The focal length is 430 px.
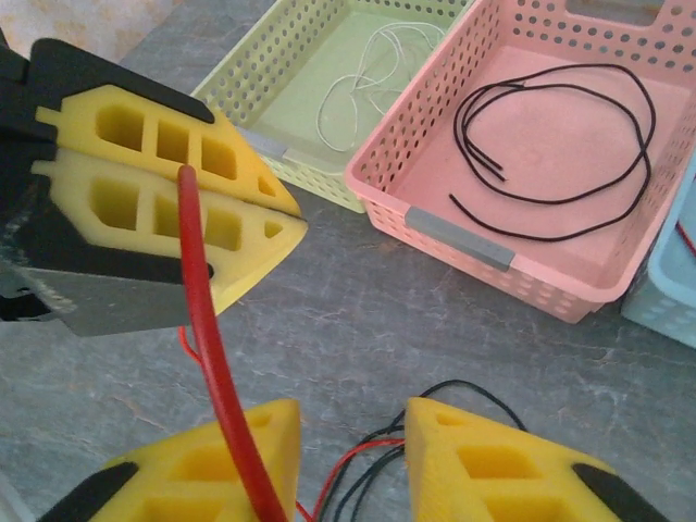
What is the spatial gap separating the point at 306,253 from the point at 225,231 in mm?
300

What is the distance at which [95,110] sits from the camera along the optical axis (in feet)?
0.300

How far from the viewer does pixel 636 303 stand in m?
0.288

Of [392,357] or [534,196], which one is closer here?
[392,357]

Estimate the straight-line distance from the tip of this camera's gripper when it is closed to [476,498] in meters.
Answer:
0.041

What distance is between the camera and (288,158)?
0.360 metres

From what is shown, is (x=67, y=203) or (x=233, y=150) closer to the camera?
(x=67, y=203)

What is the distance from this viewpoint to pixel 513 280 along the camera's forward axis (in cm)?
31.4

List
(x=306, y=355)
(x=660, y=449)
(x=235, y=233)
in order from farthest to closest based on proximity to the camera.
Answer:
(x=306, y=355) > (x=660, y=449) > (x=235, y=233)

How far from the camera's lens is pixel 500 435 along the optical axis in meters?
0.072

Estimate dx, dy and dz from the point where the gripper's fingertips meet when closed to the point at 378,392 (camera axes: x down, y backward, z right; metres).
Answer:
(0.072, -0.244, 0.021)

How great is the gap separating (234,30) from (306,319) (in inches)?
18.31

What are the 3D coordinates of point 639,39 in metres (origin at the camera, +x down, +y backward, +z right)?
(-0.202, -0.391, 0.267)

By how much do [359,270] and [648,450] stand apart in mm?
250

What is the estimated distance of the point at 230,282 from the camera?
0.328 feet

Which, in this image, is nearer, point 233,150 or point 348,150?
point 233,150

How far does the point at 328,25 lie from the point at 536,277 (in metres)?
0.440

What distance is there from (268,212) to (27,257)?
2.16 inches

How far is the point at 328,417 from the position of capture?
1.107 ft

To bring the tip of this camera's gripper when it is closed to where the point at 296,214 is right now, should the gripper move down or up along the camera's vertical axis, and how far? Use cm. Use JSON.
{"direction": "up", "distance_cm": 4.7}

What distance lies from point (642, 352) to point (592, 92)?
25.2cm

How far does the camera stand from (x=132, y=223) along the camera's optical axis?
9.6 cm

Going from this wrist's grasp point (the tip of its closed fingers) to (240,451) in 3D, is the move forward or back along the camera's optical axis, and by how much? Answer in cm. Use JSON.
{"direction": "back", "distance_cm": 3.7}

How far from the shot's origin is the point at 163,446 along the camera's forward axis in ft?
0.227

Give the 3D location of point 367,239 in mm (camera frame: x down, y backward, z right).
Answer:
(-17, -403, 14)

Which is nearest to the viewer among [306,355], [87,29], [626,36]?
[306,355]

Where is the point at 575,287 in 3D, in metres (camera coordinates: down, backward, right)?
(0.018, -0.257, 0.136)
